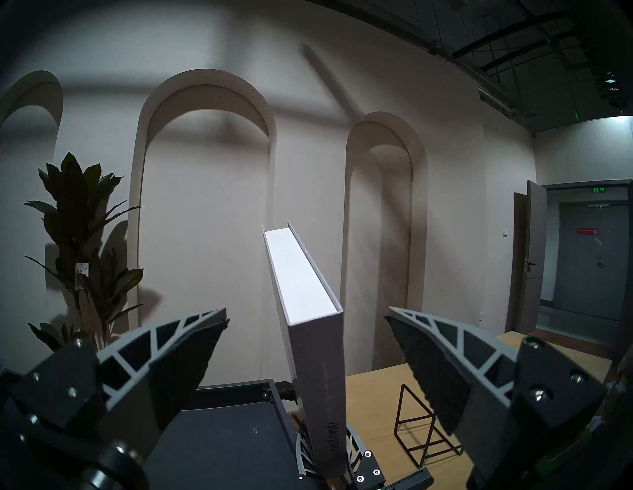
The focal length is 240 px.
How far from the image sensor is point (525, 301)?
2.757 m

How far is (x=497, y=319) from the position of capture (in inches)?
109.01

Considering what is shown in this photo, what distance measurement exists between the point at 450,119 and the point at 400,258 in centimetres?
138.4

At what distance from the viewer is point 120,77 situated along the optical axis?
1103 millimetres

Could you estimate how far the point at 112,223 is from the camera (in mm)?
1145

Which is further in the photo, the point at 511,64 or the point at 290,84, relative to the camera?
the point at 511,64

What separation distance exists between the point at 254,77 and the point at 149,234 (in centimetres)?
117.2

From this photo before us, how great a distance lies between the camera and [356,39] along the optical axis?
166.6cm

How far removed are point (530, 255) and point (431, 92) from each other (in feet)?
8.035

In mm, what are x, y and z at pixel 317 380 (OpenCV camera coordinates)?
(3, 84, 143)

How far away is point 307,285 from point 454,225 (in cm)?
231.3

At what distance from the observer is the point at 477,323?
2.259 metres

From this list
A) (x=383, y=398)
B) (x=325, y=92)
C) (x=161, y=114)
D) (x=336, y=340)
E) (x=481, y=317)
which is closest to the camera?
(x=336, y=340)

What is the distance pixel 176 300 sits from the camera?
145.8 cm

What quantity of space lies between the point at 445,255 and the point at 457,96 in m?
1.575

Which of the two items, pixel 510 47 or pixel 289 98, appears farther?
pixel 510 47

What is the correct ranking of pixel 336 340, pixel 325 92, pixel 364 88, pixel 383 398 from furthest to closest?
1. pixel 364 88
2. pixel 325 92
3. pixel 383 398
4. pixel 336 340

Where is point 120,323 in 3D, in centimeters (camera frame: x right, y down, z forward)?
(-105.8, 44.4, 117.9)

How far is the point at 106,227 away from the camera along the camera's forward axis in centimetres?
113.4

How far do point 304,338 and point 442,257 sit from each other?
221.1 centimetres

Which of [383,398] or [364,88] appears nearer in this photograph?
[383,398]

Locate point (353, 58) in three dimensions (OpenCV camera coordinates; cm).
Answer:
(31.2, -140.2, 165.9)

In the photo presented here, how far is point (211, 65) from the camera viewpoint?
1.300 meters
